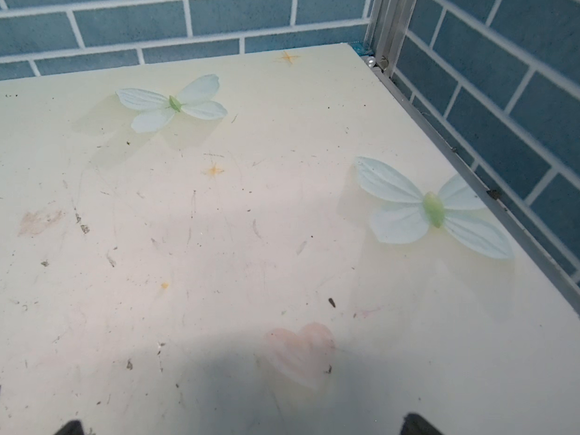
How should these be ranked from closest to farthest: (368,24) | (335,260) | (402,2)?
(335,260) → (402,2) → (368,24)

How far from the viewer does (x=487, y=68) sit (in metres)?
0.330

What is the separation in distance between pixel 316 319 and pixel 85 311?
132mm

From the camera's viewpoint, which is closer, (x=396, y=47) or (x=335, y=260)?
(x=335, y=260)

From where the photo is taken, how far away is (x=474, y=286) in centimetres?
20.3

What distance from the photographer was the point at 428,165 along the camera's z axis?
273 millimetres

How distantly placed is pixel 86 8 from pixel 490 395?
1.517ft

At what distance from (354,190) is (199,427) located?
180 millimetres

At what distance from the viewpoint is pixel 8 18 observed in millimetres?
315

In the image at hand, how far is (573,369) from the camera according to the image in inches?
6.91

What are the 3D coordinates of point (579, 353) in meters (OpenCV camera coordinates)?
(0.145, 0.066, 0.182)

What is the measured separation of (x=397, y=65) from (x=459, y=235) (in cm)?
30.1

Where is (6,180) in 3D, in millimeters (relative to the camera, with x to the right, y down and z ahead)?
(-224, -29, 221)

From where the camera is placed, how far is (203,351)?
15.5cm

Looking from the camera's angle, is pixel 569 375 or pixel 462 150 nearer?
pixel 569 375

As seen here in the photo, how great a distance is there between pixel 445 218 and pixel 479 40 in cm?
19.0

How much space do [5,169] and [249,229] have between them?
210mm

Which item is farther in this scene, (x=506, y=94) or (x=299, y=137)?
(x=506, y=94)

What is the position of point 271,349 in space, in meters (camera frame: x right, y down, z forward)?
(-0.010, 0.065, 0.161)

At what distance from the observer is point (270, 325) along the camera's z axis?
0.169 m

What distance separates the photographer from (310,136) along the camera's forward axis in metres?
0.288

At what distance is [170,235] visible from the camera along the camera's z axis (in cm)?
20.2

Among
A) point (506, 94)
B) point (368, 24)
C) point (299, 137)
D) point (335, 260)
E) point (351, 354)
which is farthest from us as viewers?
point (368, 24)
